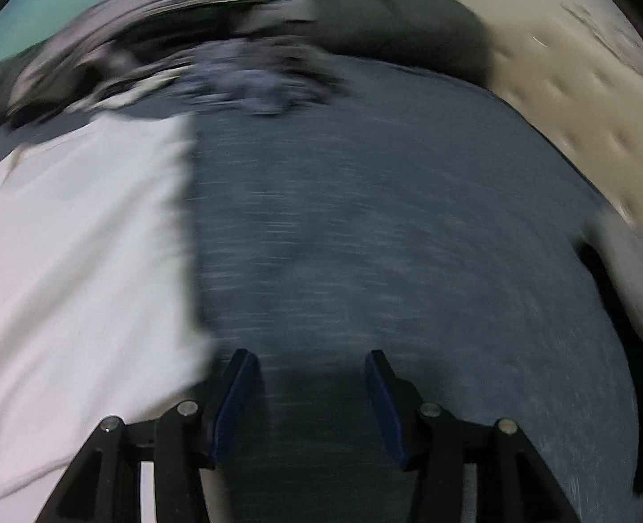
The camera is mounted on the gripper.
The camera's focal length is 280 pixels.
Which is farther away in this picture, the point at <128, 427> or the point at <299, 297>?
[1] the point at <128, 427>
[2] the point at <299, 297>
2
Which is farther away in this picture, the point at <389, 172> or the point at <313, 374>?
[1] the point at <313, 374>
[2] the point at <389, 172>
2
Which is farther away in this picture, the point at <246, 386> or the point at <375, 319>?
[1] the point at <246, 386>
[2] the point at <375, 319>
2
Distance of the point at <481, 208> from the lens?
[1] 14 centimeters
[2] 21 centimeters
2
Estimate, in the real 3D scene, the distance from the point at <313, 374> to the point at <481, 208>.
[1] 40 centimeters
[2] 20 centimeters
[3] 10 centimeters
2
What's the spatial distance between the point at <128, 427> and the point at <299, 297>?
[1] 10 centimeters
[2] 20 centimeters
1
